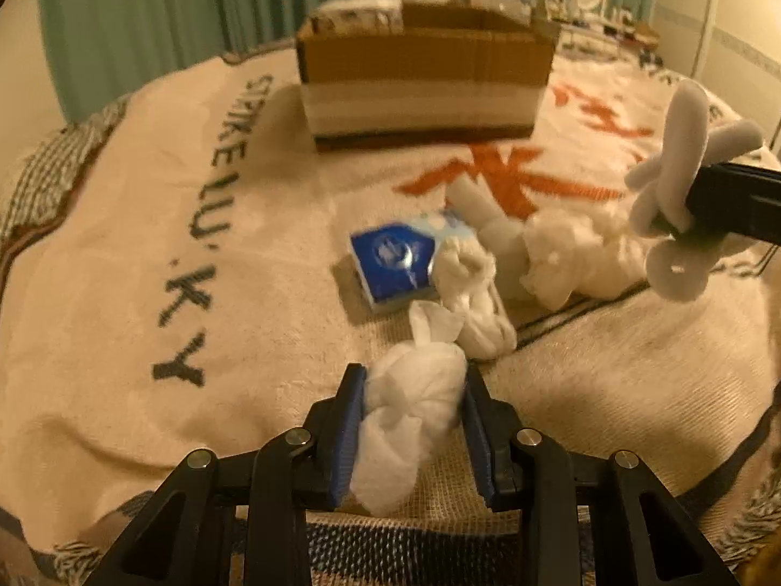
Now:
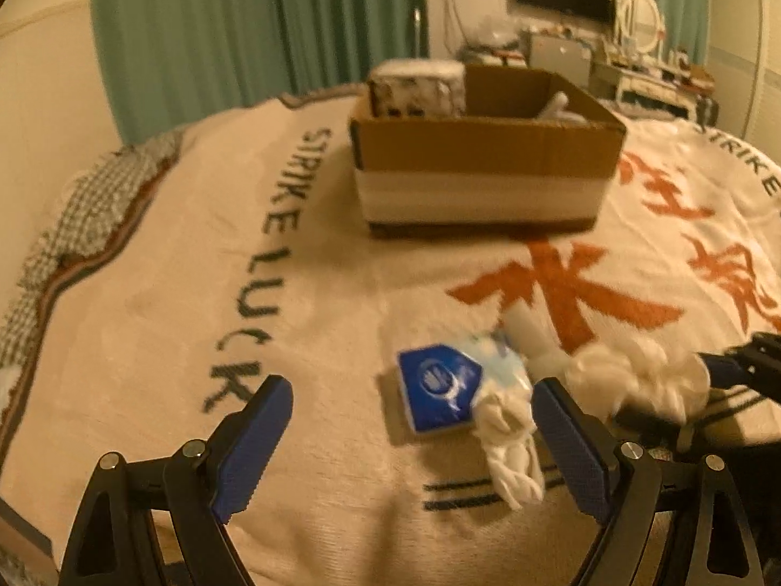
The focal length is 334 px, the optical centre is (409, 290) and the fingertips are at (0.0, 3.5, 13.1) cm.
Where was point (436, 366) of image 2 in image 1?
[389, 239]
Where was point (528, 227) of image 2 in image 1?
[467, 133]
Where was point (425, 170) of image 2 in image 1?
[367, 79]
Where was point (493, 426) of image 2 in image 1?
[452, 274]
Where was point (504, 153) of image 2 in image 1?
[440, 61]
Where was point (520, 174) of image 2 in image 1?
[456, 80]
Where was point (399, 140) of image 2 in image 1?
[342, 52]
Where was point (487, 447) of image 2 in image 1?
[450, 299]
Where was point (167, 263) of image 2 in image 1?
[117, 201]
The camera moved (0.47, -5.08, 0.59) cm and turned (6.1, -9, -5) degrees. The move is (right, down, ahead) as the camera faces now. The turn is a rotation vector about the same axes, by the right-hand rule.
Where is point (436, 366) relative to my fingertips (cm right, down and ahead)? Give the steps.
In image 1: (389, 239)
Lens distortion: small
Corrected for the turn = (389, 239) rotated by (-6.1, 9, 5) degrees = (444, 276)
Disparity in y = 276 - 366 = -90 px
Pixels from centre = 276 - 290 = -14 px
Depth = (focal length * move down - pixels from centre * move ahead) / disparity = (334 * (-5.08) - (-14) * 0.59) / (-90) = (-1696.72 - (-8.26)) / (-90) = -1688.46 / (-90) = 18.8 cm
Right of the camera = (x - centre x) * depth / focal length = (436 - 409) * 18.8 / 334 = 1.5 cm
Down from the camera = (y - centre y) * depth / focal length = (366 - 290) * 18.8 / 334 = 4.3 cm
From the fingertips = (right, down, depth) - fingertips = (1.5, 4.3, 18.8) - (0.0, 3.5, 13.1) = (1.5, 0.8, 5.7) cm
Would the fingertips close on that exact spot? no
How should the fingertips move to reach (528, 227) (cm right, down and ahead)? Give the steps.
In image 1: (467, 133)
Lens distortion: too large to triangulate
Depth by eye ≈ 26.4 cm
Right of the camera ≈ 10.0 cm
Down from the camera ≈ -5.3 cm
From the fingertips = (right, down, depth) - fingertips = (10.0, -5.3, 26.4) - (0.0, 3.5, 13.1) = (10.0, -8.8, 13.3) cm
Would the fingertips close on that exact spot? no
